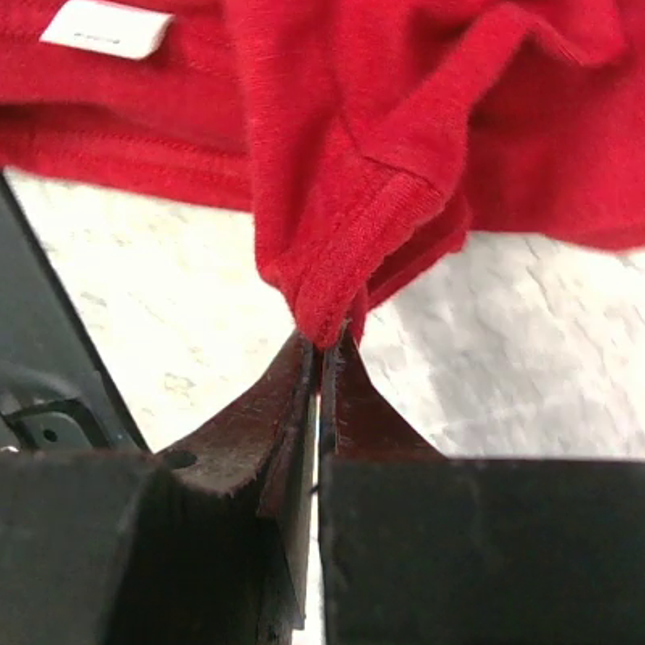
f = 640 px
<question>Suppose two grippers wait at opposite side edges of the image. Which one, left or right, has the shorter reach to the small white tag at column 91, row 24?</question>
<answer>Left.</answer>
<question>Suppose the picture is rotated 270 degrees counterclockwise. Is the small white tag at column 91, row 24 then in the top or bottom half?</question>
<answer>Top.</answer>
